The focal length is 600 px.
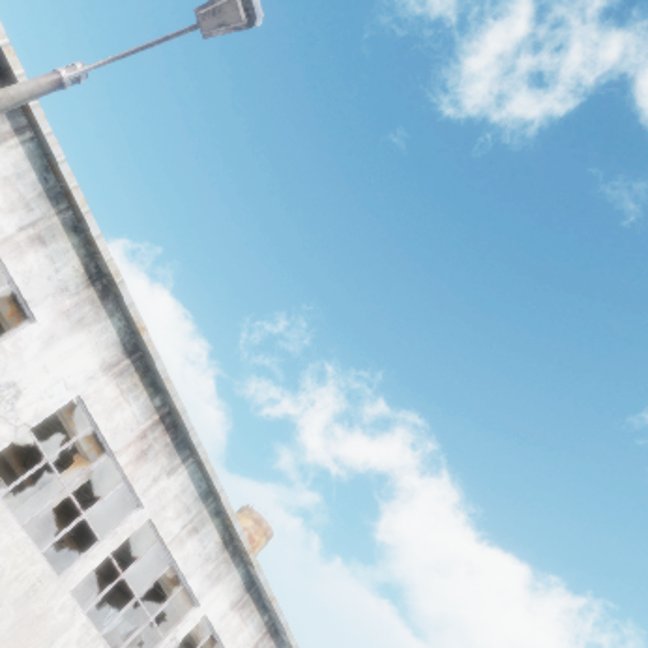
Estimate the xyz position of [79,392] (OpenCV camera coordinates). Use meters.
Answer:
(-5.76, 1.61, 13.26)

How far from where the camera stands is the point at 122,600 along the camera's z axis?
95.5ft

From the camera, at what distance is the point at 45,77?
25.6ft

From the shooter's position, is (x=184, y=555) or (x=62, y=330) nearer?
(x=62, y=330)

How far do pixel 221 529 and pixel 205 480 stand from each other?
1816 millimetres

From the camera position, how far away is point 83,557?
547 inches

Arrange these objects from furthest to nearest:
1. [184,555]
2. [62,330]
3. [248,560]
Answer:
[248,560] → [184,555] → [62,330]

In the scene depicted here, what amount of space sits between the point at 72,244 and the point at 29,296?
1.51m

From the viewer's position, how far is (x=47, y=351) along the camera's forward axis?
41.3 feet

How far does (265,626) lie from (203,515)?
535 centimetres

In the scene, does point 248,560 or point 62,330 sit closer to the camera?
point 62,330

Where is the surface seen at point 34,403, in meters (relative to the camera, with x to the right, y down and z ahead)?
(-6.46, 1.77, 12.46)

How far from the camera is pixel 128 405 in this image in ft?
46.9

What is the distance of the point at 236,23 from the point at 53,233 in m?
7.07

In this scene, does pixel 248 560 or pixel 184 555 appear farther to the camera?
pixel 248 560

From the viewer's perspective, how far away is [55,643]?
1336 centimetres

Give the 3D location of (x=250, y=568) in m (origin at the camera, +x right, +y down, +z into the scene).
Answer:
(-2.44, 7.63, 18.07)

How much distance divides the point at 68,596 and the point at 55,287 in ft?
24.4

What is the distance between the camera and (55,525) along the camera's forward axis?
28.9 metres

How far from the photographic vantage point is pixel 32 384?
40.6 ft

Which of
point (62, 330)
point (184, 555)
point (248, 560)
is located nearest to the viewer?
point (62, 330)

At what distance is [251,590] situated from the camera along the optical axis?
18422 millimetres

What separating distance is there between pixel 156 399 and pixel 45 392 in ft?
9.75
